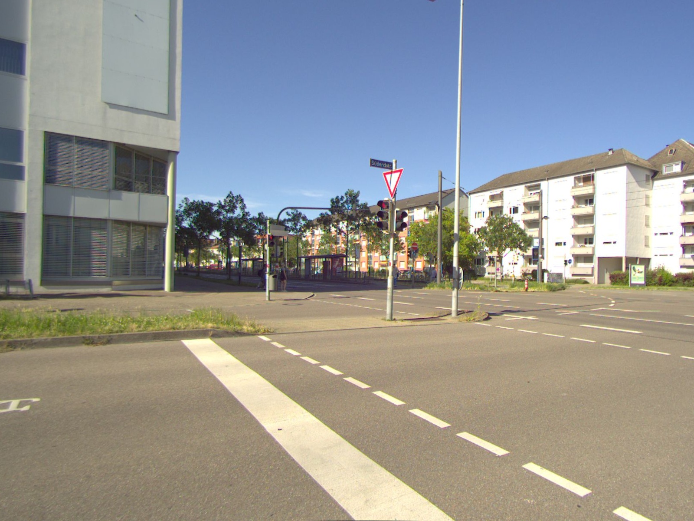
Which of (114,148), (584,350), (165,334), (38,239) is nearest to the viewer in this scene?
(584,350)

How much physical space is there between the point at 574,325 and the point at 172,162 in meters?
19.6

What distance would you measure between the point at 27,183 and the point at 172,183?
5759 millimetres

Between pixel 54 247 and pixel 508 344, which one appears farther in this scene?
pixel 54 247

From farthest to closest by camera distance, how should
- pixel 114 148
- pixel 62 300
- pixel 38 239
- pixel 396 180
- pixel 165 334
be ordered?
pixel 114 148
pixel 38 239
pixel 62 300
pixel 396 180
pixel 165 334

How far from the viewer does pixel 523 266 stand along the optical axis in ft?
207

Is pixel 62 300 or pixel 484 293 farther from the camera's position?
pixel 484 293

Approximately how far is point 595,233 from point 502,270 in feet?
48.5

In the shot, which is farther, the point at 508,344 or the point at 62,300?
the point at 62,300

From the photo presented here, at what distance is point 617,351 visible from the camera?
24.0ft

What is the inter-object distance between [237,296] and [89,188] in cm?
845

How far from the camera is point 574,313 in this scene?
13.3 meters

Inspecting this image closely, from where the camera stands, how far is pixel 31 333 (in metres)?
7.18

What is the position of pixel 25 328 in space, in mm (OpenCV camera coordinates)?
(-5250, 1079, 7294)

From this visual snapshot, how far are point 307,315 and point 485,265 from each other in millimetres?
64188

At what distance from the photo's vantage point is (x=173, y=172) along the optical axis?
22073mm

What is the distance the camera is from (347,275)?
42052mm

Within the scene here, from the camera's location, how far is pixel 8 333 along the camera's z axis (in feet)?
23.0

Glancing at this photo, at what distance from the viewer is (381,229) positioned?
37.6 ft

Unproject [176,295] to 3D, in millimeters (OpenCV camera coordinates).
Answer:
(-7299, 1434, 18762)

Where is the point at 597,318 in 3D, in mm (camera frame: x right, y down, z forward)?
(7253, 1609, 11932)

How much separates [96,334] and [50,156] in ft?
52.9

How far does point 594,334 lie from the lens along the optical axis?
8979 mm
